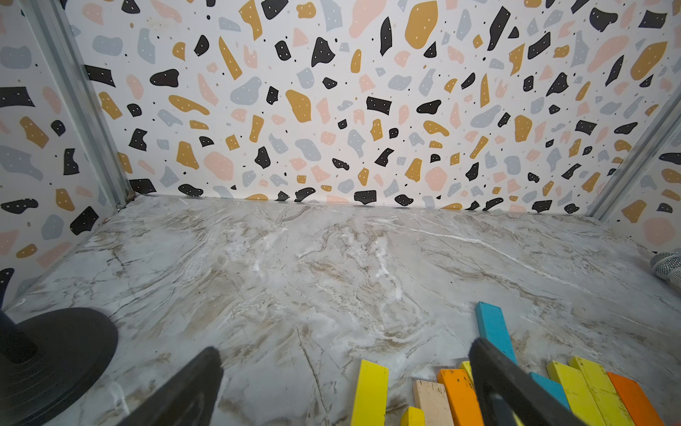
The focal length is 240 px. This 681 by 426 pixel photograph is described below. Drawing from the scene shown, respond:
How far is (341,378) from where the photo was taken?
0.253 m

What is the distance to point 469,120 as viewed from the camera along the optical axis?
0.523 metres

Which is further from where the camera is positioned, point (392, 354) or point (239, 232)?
point (239, 232)

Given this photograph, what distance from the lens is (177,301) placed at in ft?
1.004

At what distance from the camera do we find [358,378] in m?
0.254

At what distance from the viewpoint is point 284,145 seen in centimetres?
50.5

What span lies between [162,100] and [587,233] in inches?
37.38

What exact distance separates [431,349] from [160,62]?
58.8 centimetres

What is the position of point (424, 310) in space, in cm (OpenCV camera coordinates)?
(12.4, 11.7, 33.7)

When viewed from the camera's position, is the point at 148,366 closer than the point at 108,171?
Yes

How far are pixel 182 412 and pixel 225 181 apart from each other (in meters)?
0.517

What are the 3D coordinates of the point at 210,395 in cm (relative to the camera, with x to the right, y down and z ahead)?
(-4.6, 6.0, 8.8)

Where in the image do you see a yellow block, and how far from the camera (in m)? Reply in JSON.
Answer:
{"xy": [371, 391], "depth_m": 0.231}

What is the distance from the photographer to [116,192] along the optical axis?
48.5 cm

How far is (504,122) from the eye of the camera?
534mm

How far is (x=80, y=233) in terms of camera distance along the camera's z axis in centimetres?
43.1

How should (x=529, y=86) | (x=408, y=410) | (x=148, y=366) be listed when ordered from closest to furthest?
1. (x=408, y=410)
2. (x=148, y=366)
3. (x=529, y=86)

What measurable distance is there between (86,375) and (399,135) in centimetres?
56.8
